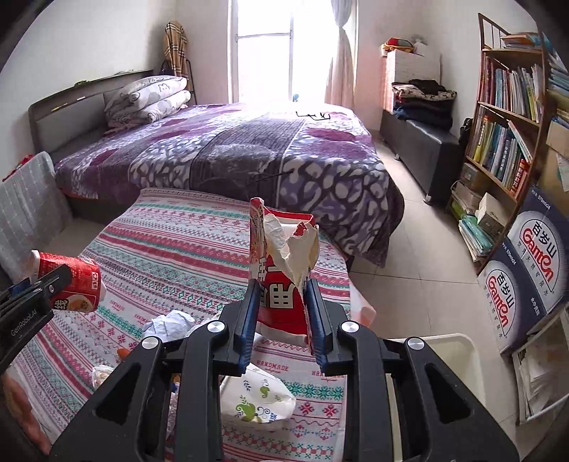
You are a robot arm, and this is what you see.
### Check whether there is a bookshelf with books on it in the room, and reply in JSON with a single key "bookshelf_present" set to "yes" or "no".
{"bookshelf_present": "yes"}

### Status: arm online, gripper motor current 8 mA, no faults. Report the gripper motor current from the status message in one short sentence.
The gripper motor current is 8 mA.

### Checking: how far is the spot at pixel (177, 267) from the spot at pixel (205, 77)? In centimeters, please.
273.8

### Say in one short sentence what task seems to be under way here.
Rubbish on the table seems to be getting cleared away into a bin.

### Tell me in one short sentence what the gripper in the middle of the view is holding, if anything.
It is holding a red and white packet.

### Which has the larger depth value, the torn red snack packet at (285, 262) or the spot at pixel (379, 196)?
spot at pixel (379, 196)

